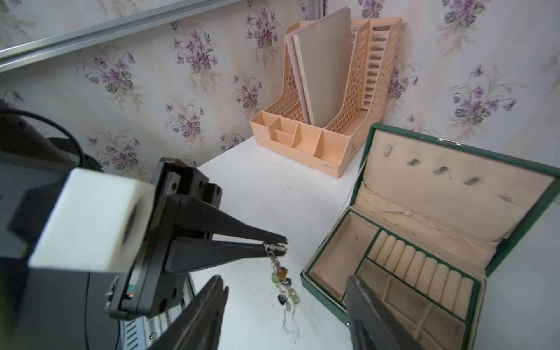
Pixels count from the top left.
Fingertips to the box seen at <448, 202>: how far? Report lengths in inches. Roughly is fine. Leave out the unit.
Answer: 14
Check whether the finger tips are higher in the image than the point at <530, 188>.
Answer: no
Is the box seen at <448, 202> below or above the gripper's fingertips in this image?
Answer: above
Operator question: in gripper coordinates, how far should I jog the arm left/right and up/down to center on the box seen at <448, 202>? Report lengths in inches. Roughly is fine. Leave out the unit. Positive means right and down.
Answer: [11, 4]
